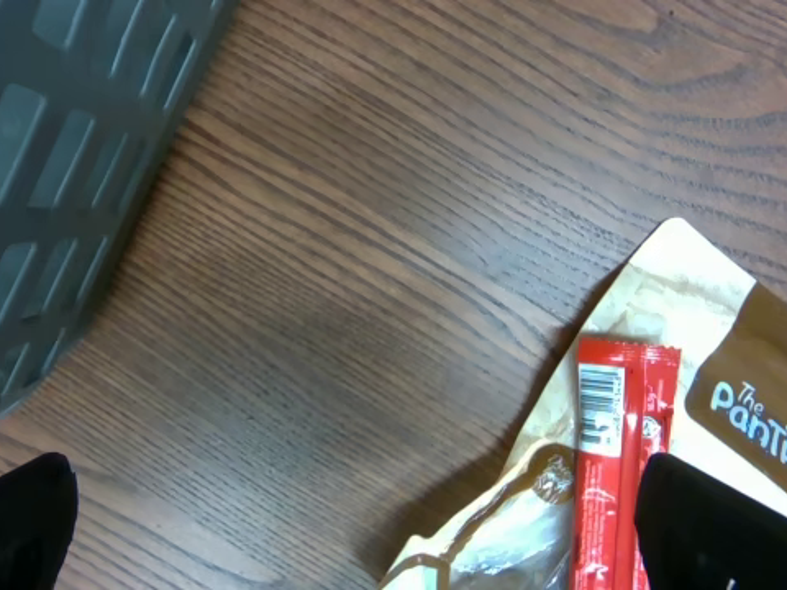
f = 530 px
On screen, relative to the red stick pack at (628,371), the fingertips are lower.
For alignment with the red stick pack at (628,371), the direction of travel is right.
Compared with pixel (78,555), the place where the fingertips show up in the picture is higher.
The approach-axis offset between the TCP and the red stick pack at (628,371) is 4 in.
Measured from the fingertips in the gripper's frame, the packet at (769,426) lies 6 in to the right, 2 in down and 3 in forward.
